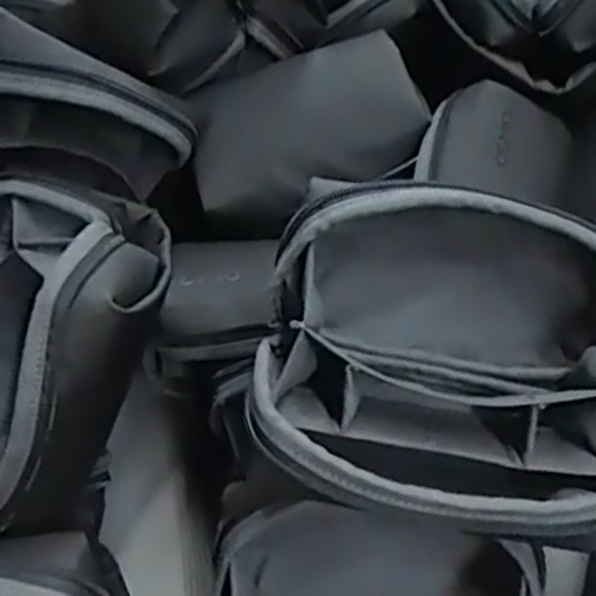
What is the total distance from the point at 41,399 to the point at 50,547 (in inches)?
3.34

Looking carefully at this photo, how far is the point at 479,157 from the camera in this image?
18.89 inches

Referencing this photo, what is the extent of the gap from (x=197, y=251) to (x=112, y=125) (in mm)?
105

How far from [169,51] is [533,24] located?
0.759ft

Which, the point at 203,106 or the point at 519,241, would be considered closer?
the point at 519,241

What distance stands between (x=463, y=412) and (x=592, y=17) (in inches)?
10.14

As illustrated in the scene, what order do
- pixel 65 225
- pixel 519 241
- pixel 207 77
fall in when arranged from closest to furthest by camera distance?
pixel 519 241, pixel 65 225, pixel 207 77

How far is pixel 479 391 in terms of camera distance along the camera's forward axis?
381 mm

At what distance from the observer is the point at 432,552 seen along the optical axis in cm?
42.9

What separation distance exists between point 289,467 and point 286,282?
0.086 meters

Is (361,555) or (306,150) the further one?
(306,150)

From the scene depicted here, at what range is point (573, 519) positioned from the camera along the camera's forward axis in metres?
0.327

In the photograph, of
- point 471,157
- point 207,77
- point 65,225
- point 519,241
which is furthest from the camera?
point 207,77

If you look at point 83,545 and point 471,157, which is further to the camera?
point 471,157

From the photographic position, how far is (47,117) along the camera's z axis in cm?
43.8

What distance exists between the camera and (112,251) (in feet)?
1.311

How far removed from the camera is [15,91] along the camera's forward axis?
0.410 metres

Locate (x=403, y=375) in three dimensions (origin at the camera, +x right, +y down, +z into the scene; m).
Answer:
(0.051, 0.037, 0.381)

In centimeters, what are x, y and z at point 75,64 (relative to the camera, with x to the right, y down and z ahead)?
(-12.5, -13.1, 43.8)

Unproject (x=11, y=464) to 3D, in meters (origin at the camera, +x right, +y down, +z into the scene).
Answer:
(-0.137, 0.079, 0.381)

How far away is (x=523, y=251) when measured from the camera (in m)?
0.375

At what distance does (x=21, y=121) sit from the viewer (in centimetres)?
43.8

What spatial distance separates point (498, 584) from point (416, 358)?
5.47 inches
